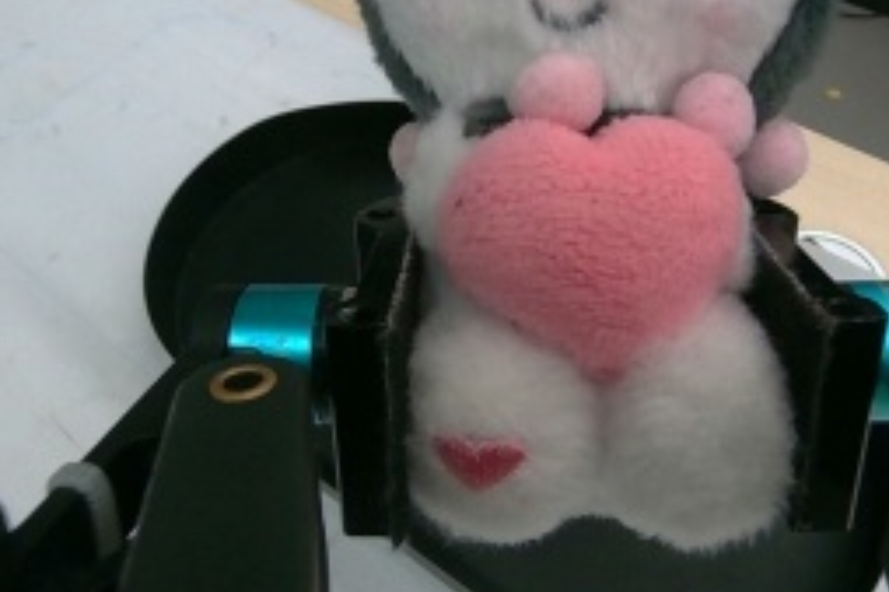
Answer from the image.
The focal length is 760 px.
Prompt: From this photo, how wide is the pink heart at pixel (589,222), in centimetres? Roughly is fine. Tell me briefly.
Response: My estimate is 3 cm.

Prompt: Need depth of the pink heart at pixel (589,222) from the camera. Measure in centimetres. Roughly is fine. Tell me briefly.
Response: It's roughly 7 cm from the lens.

